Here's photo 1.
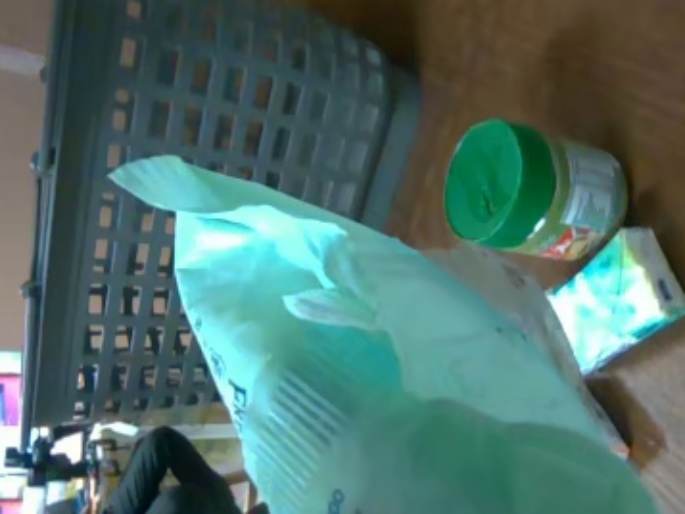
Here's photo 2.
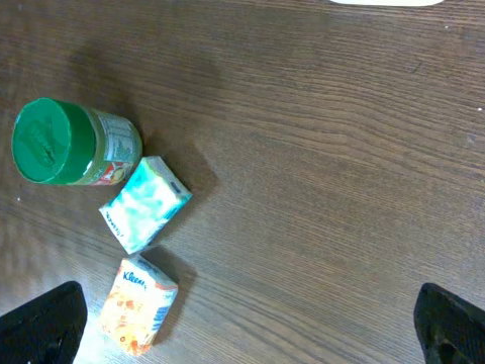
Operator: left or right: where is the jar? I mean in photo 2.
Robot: Left
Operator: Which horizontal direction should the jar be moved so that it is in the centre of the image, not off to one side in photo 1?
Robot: Left
